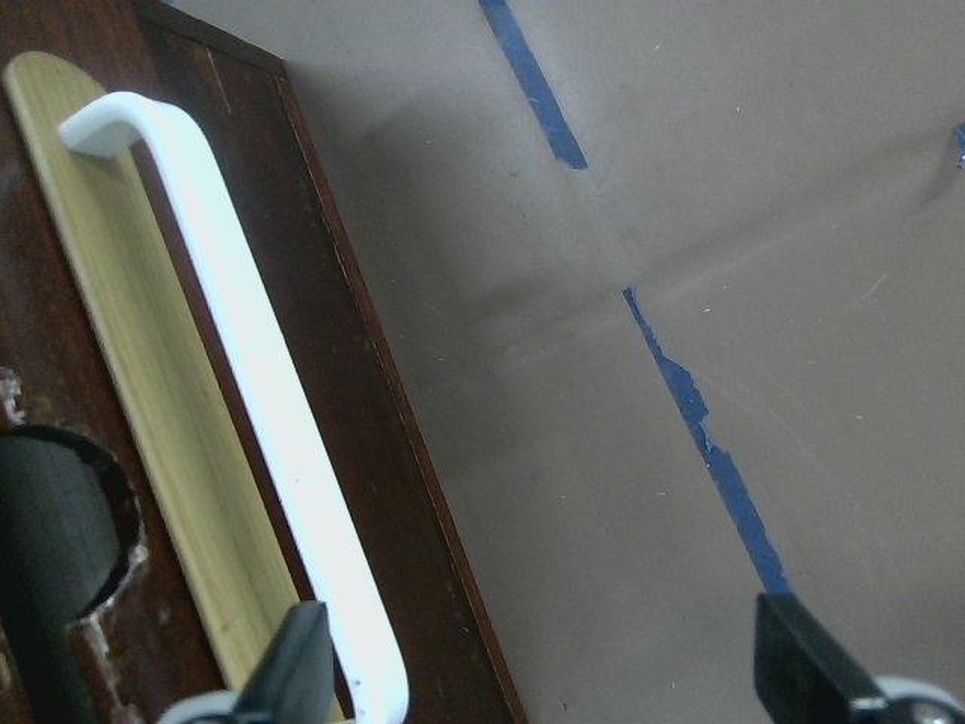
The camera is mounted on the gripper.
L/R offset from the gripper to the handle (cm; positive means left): +10.1
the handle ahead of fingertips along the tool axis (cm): 1.6
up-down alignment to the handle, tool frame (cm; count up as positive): +11.4
